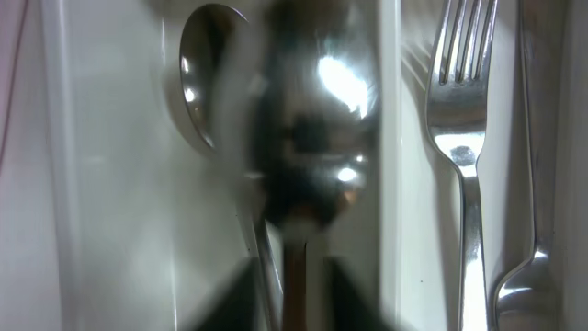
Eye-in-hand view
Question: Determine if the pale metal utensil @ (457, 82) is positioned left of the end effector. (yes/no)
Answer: No

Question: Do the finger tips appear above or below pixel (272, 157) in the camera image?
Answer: Below.

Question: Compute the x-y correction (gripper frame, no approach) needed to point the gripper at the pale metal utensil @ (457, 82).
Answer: 0.072 meters right, then 0.048 meters up.

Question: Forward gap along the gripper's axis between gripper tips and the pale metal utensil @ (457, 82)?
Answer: 0.062 meters forward.

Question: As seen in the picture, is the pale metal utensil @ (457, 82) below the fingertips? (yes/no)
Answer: No.

